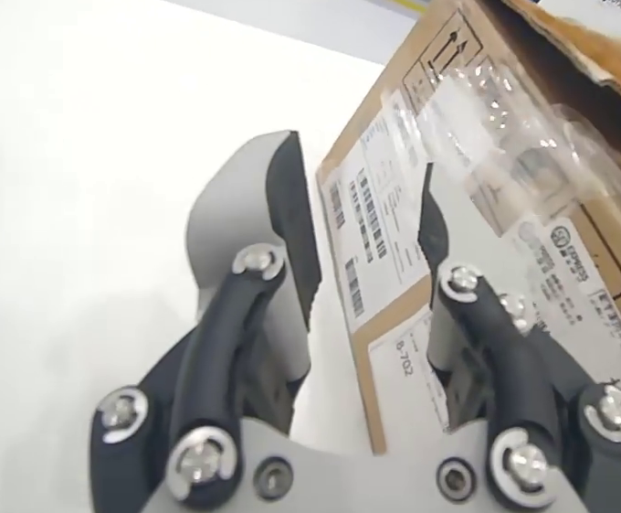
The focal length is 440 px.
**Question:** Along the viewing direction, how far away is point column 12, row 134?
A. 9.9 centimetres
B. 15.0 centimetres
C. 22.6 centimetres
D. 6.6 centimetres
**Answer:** C

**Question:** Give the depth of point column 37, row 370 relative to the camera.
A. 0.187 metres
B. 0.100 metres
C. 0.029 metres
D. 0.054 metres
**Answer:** A

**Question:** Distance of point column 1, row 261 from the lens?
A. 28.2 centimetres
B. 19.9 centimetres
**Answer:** B

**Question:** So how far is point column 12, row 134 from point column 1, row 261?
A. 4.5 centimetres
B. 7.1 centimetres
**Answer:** B

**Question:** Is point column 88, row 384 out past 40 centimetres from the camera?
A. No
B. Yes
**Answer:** A

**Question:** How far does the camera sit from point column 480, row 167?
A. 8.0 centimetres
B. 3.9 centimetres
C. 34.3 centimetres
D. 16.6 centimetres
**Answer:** D

